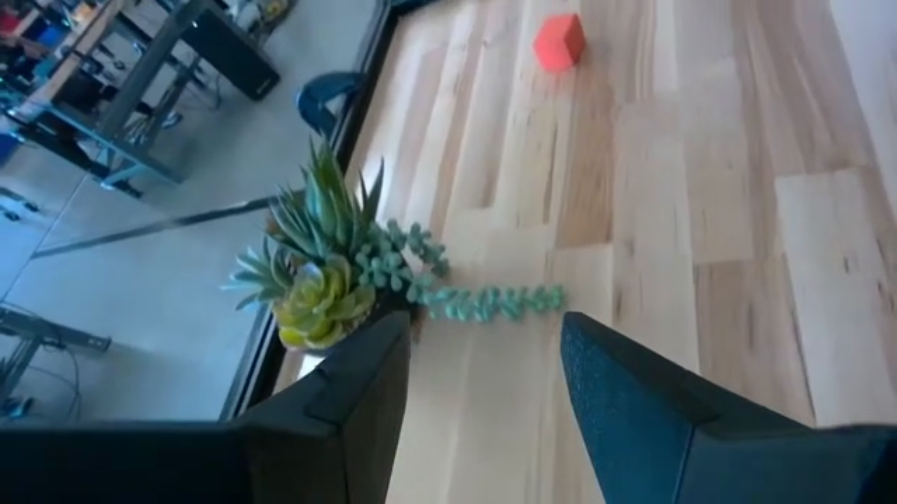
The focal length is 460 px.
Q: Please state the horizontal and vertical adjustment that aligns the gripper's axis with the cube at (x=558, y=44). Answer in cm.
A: Shift 7.7cm right and 9.3cm up.
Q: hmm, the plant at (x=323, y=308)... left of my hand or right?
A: The plant at (x=323, y=308)? left.
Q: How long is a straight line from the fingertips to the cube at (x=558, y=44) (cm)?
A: My estimate: 33.5cm.
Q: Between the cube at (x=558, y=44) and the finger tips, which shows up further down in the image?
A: In the image, the finger tips appear further down.
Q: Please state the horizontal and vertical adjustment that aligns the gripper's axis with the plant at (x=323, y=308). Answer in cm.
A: It's 9.0cm left and 7.2cm down.
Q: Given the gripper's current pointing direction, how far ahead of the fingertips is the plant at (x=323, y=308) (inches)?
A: 6.2in or so.
